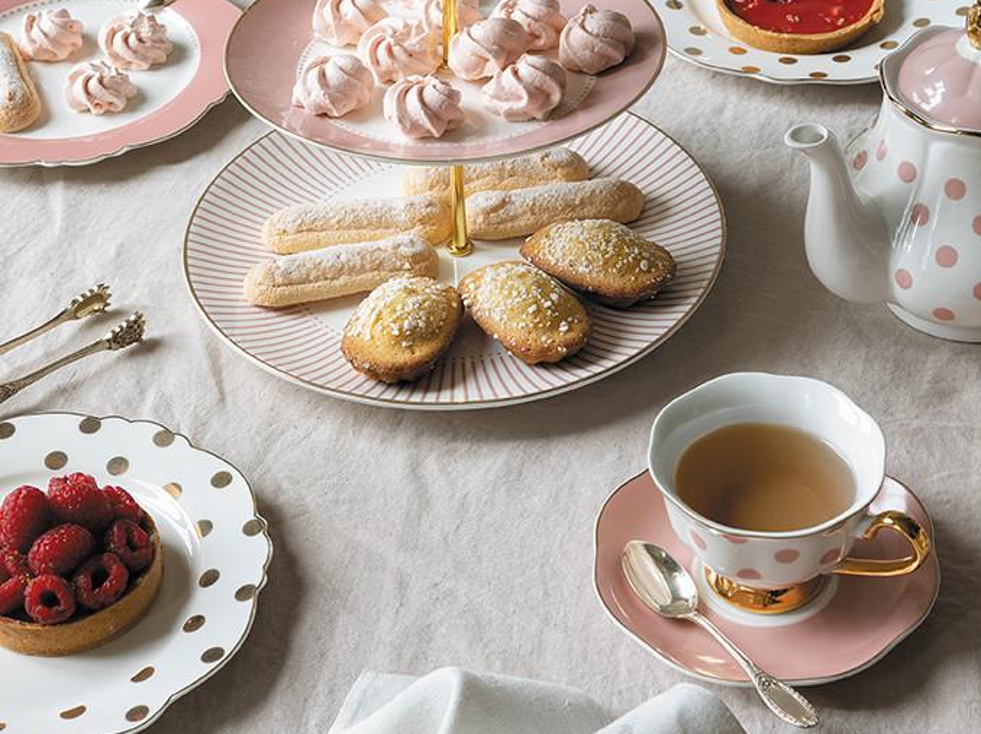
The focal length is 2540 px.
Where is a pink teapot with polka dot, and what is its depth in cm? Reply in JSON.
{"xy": [978, 180], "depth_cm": 117.7}
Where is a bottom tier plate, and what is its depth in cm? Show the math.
Location: (473, 351)
Endpoints: (190, 283), (717, 261)
Apparent span = √((717 − 190)² + (283 − 261)²) = 527 px
True span ≈ 26.3 cm
Depth = focal length × true span / apparent span = 2540 × 26.3 / 527 = 126.8 cm
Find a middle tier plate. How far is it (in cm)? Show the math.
Location: (478, 129)
Endpoints: (226, 62), (662, 45)
Apparent span = √((662 − 226)² + (62 − 45)²) = 436 px
True span ≈ 21.1 cm
Depth = focal length × true span / apparent span = 2540 × 21.1 / 436 = 122.9 cm
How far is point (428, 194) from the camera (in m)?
1.300
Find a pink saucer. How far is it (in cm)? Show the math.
Location: (765, 639)
Endpoints: (594, 576), (922, 618)
Apparent span = √((922 − 594)² + (618 − 576)²) = 331 px
True span ≈ 13.9 cm
Depth = focal length × true span / apparent span = 2540 × 13.9 / 331 = 106.7 cm
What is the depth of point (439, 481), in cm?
115.3
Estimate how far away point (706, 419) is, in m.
1.112
